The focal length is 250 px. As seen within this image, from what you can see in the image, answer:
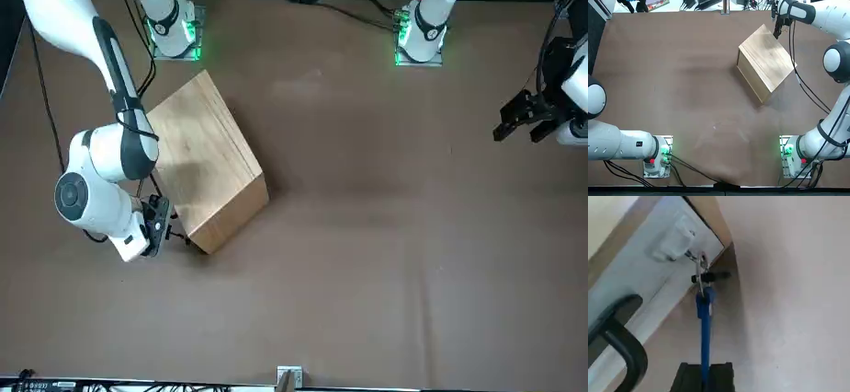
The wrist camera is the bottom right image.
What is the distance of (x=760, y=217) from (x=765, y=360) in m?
0.16

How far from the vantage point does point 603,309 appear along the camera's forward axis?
121 mm

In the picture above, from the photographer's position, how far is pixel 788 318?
0.914 feet

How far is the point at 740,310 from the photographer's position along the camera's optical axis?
28.5 centimetres

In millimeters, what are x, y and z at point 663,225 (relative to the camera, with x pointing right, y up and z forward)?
(-24, 30, 108)

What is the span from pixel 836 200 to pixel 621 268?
0.25 metres

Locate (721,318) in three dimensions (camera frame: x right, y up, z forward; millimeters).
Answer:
(3, -28, 289)

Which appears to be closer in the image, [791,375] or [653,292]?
[653,292]

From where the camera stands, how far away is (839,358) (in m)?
0.27

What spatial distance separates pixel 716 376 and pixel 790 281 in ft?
0.59

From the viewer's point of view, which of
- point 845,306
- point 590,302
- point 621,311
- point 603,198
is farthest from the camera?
point 845,306

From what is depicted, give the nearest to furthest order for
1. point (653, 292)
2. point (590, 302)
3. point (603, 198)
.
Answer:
point (603, 198) < point (590, 302) < point (653, 292)

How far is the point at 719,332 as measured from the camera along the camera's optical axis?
290mm

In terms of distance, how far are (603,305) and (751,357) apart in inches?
8.06

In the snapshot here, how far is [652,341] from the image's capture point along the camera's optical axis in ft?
0.98

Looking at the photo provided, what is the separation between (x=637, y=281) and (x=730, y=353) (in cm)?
18.6

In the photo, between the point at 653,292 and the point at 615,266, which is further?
the point at 653,292

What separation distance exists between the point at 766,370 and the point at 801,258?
0.439 feet

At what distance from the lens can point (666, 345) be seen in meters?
0.30

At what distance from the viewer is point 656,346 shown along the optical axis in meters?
0.30

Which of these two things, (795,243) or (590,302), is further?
(795,243)

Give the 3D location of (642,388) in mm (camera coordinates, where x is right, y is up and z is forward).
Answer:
(-95, -117, 305)

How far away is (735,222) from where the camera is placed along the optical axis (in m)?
0.28
